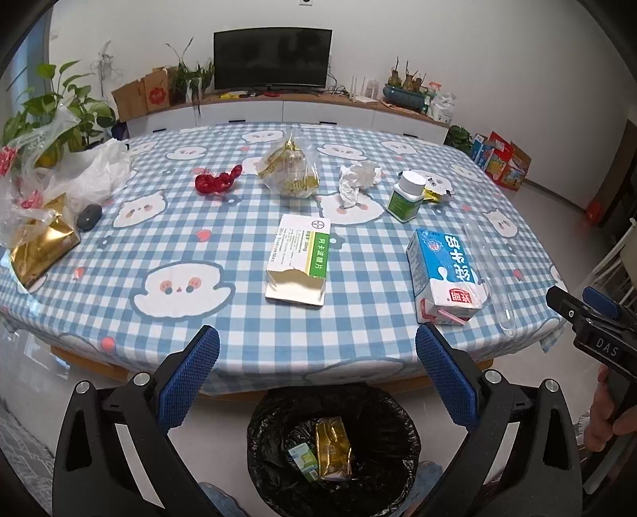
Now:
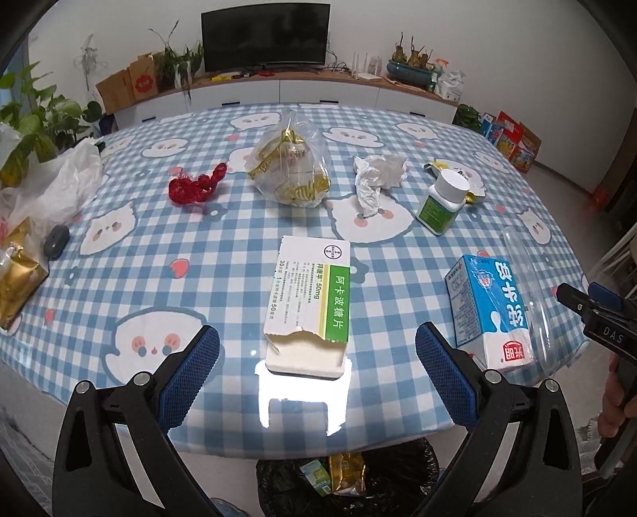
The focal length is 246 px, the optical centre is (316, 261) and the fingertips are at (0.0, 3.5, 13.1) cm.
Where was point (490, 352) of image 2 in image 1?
[436, 293]
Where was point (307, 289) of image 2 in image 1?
[298, 245]
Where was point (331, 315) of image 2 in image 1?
[314, 261]
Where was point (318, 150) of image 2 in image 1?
[311, 158]
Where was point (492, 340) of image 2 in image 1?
[439, 285]
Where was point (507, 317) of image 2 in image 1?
[453, 272]
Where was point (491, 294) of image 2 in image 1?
[439, 255]
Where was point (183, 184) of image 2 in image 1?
[207, 179]
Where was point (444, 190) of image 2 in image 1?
[405, 186]
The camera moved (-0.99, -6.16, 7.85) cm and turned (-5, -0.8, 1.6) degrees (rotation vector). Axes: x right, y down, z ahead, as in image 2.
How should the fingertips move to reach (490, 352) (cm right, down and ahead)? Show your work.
Match in image 1: (436, 293)
Lens distortion: too large to triangulate
Depth ≈ 14.2 cm
Right of the camera ≈ 13.2 cm
Down from the camera ≈ 7.0 cm
From the fingertips = (right, down, depth) - fingertips = (13.2, 7.0, 14.2) - (0.0, 3.5, 13.1) = (13.2, 3.5, 1.1) cm
Between the fingers? no
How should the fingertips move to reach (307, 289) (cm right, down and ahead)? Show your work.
Match in image 1: (298, 245)
Lens distortion: small
Corrected for the turn = (298, 245) rotated by (5, 0.8, -1.6) degrees = (301, 224)
Shift in y = 224 - 289 = -65 px
Pixels from centre = 224 - 261 = -37 px
Depth = (focal length × move down - pixels from centre × move ahead) / shift = (246 × (-6.16) - (-37) × 7.85) / (-65) = (-1515.36 - (-290.45)) / (-65) = -1224.91 / (-65) = 18.8 cm
Right of the camera = (x - centre x) × depth / focal length = (307 - 316) × 18.8 / 246 = -0.7 cm
Down from the camera = (y - centre y) × depth / focal length = (289 - 261) × 18.8 / 246 = 2.1 cm
From the fingertips = (right, down, depth) - fingertips = (-0.7, 2.1, 18.8) - (0.0, 3.5, 13.1) = (-0.7, -1.4, 5.7) cm
Between the fingers? no
